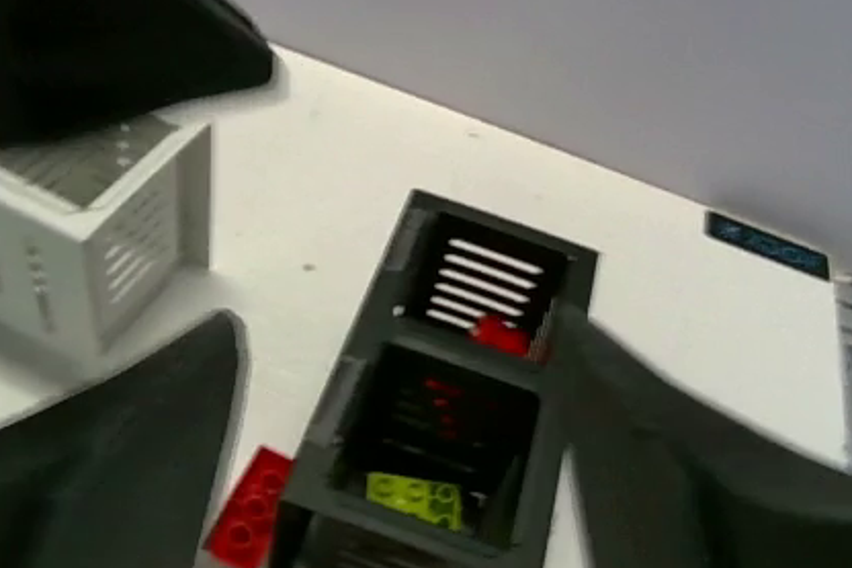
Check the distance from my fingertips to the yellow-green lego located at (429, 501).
It measures 28.6cm.

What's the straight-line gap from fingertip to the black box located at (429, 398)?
It's 24.7cm.

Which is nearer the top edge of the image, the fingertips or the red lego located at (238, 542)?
The fingertips are closer to the top edge than the red lego located at (238, 542).

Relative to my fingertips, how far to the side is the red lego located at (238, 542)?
Roughly 9.1cm to the left.

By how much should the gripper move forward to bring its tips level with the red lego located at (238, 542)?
Something like 5.4cm.

